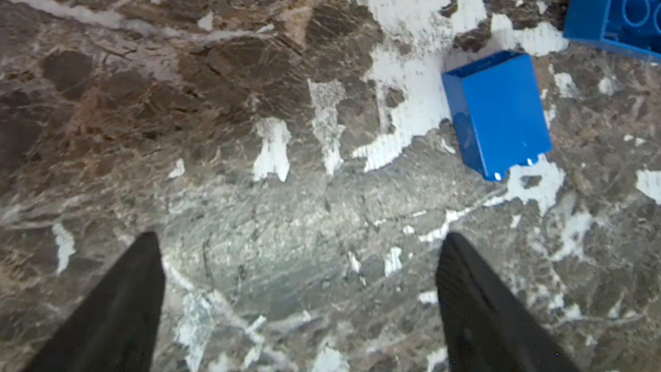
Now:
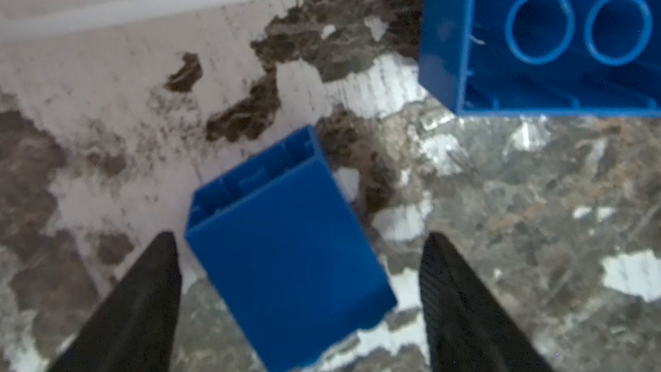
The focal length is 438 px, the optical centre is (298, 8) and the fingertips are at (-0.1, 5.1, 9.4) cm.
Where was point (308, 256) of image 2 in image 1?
[516, 106]
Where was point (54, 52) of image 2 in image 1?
out of view
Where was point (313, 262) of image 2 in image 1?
[518, 110]
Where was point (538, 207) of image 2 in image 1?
[607, 129]
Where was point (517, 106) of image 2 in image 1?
[626, 42]
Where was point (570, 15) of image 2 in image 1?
[648, 7]
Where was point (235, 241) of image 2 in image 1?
[484, 90]
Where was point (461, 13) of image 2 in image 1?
out of view
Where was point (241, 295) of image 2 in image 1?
[482, 120]
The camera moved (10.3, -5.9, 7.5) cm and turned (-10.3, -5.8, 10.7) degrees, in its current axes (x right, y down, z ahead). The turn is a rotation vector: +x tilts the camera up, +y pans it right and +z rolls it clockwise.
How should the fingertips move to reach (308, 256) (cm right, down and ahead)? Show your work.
Match in image 1: (516, 106)
Lens distortion: small
With the camera's turn undone = (516, 106) rotated by (10.3, 5.8, -10.7) degrees = (578, -18)
Disparity in y = -18 - 256 = -274 px
Pixels from centre = -18 - 8 = -26 px
Depth = (focal length * move down - pixels from centre * move ahead) / disparity = (438 * (-5.9) - (-26) * 7.5) / (-274) = (-2584.2 - (-195)) / (-274) = -2389.2 / (-274) = 8.7 cm
Right of the camera ~ 0.2 cm
Down from the camera ~ 4.6 cm
From the fingertips = (right, down, depth) - fingertips = (0.2, 4.6, 8.7) - (-0.1, 5.1, 9.4) = (0.3, -0.5, -0.7) cm
Between the fingers? yes
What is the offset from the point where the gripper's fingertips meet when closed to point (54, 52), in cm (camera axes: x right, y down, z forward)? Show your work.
Match in image 1: out of view, so can't triangulate
Depth ~ 9.4 cm
Right of the camera = (x - centre x) * depth / focal length = (54 - 298) * 9.4 / 438 = -5.2 cm
Down from the camera = (y - centre y) * depth / focal length = (52 - 8) * 9.4 / 438 = 0.9 cm
From the fingertips = (right, down, depth) - fingertips = (-5.2, 0.9, 9.4) - (-0.1, 5.1, 9.4) = (-5.1, -4.2, 0.0) cm
Between the fingers? no
